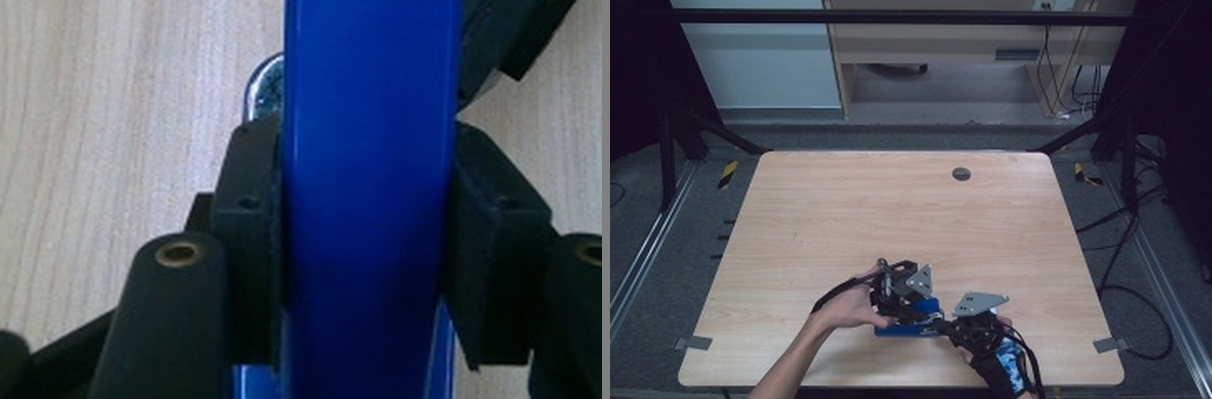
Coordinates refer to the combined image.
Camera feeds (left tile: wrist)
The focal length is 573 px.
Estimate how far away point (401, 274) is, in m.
0.07
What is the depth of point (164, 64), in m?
0.17
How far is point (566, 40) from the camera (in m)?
0.17
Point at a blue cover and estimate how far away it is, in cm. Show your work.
Position in the image: (369, 79)
Edges: (288, 208), (443, 213)
Size in pixels = √((443 - 288)² + (213 - 208)²) = 155 px
Actual size ≈ 2.0 cm
Distance = focal length · actual size / size in pixels = 573 · 2.0 / 155 = 7.4 cm
